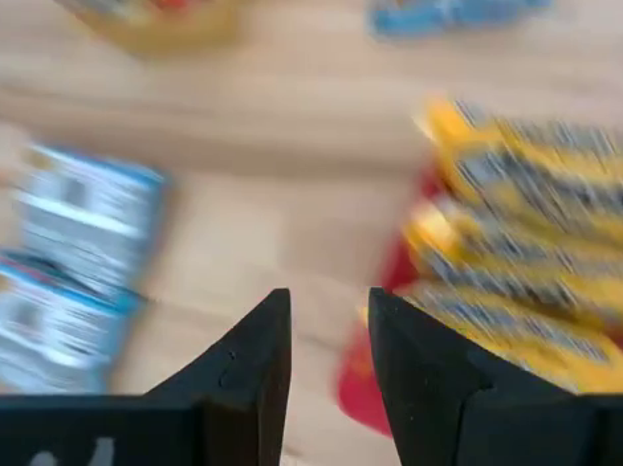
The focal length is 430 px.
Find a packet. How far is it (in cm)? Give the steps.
Position in the image: (593, 286)
Edge pixels: (548, 313), (570, 238)
Apparent span = √((570 − 548)² + (313 − 238)²) = 78 px
Real span ≈ 3.7 cm
Distance = focal length × real span ÷ apparent span = 430 × 3.7 ÷ 78 = 20.4 cm
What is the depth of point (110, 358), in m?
0.358
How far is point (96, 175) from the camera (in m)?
0.339
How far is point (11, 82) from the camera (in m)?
0.418
